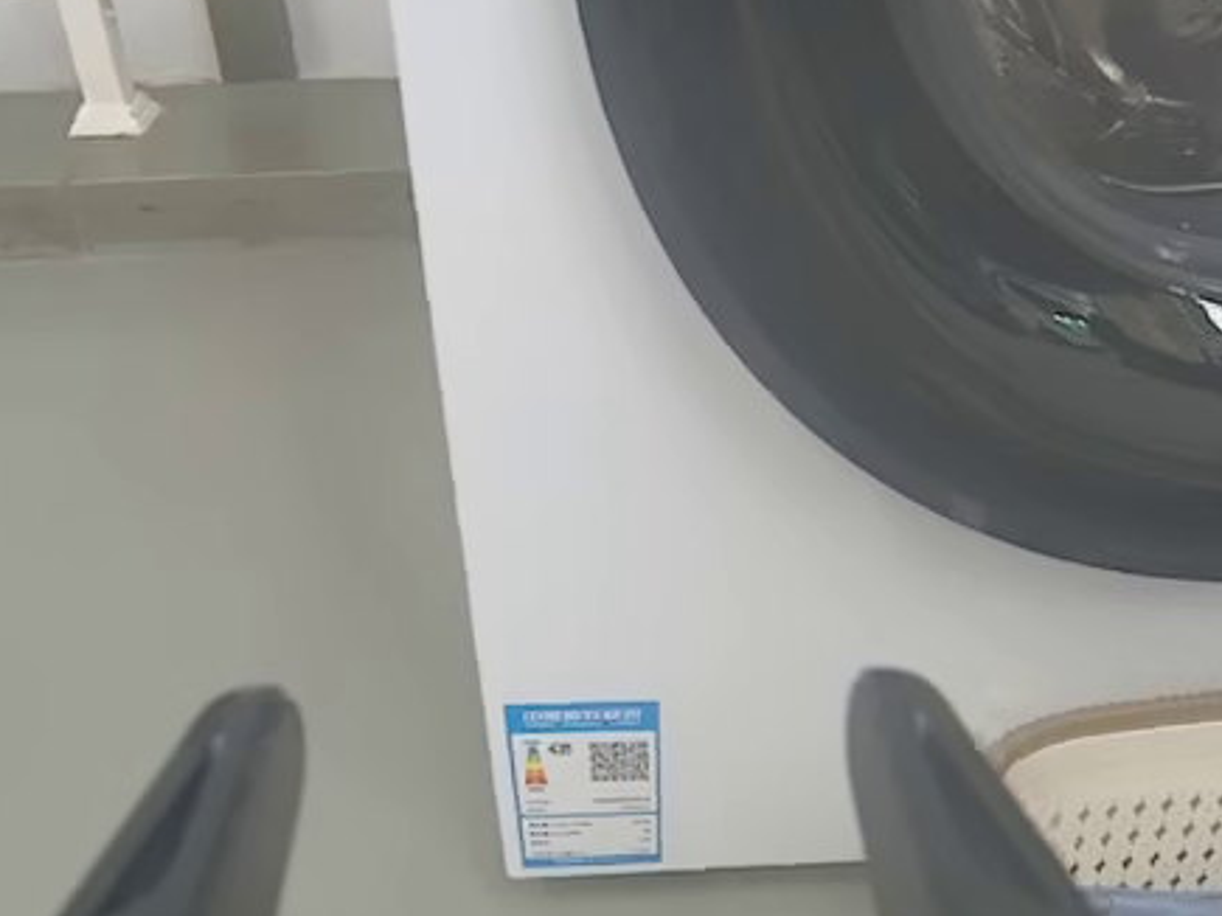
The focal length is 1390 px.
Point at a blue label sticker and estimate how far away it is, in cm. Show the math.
Location: (582, 751)
Edge pixels: (516, 786), (659, 783)
Apparent size = sqrt((659 - 516)^2 + (786 - 783)^2) = 143 px
Physical size: about 5.9 cm
Distance = focal length * physical size / apparent size = 1390 * 5.9 / 143 = 57.3 cm
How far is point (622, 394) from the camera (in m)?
0.469
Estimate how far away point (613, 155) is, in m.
0.423
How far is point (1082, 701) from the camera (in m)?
0.562
